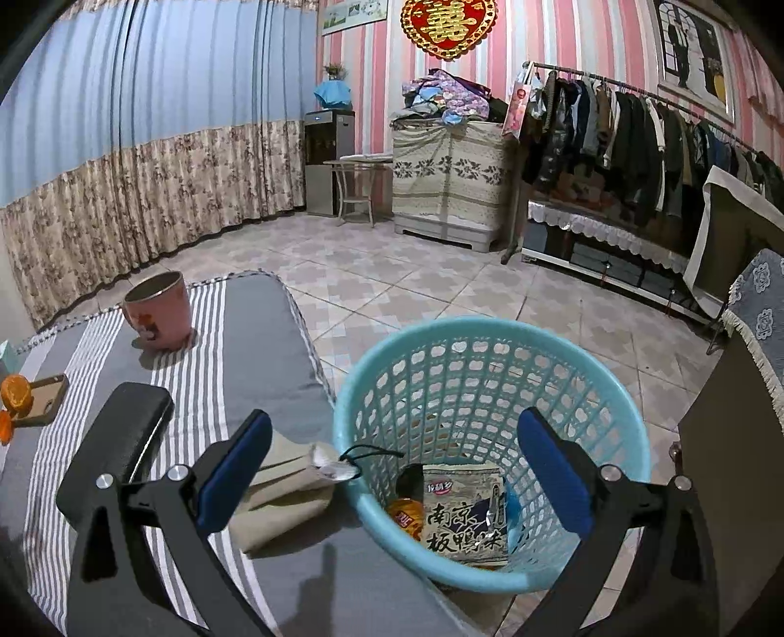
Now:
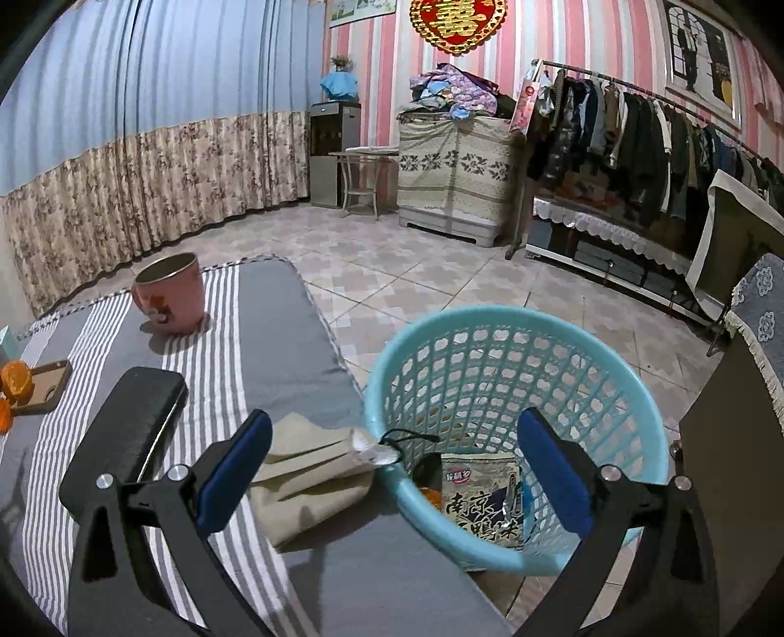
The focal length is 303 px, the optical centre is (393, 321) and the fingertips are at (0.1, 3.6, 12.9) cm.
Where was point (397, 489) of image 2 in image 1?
[357, 504]
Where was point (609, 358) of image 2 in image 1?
[592, 367]
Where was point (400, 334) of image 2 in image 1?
[373, 349]
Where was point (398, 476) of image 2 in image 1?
[358, 491]
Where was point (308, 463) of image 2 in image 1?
[274, 476]
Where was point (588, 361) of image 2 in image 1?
[571, 371]
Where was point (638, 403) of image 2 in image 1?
[622, 412]
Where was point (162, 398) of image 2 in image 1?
[149, 412]
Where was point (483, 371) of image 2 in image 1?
[464, 382]
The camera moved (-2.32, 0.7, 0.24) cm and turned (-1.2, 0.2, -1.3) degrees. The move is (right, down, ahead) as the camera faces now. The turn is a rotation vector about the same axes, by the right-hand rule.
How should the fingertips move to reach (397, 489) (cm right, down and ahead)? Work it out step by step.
Match in image 1: (357, 504)
Lens distortion: too large to triangulate
Depth by eye ≈ 14.0 cm
Right of the camera ≈ 0.2 cm
Down from the camera ≈ 8.8 cm
Offset = (right, down, depth) - fingertips = (0.2, 8.8, 14.0) - (0.1, 3.6, 12.9) = (0.1, 5.2, 1.1) cm
Would closing now pinch that exact spot? no
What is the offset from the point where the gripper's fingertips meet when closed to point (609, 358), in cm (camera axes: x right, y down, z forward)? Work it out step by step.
Match in image 1: (592, 367)
Lens distortion: too large to triangulate
Depth by eye ≈ 23.6 cm
Right of the camera ≈ 20.9 cm
Down from the camera ≈ 3.6 cm
Offset = (right, down, depth) - fingertips = (20.9, 3.6, 23.6) - (0.1, 3.6, 12.9) = (20.8, 0.0, 10.7) cm
Would closing now pinch that exact spot? no
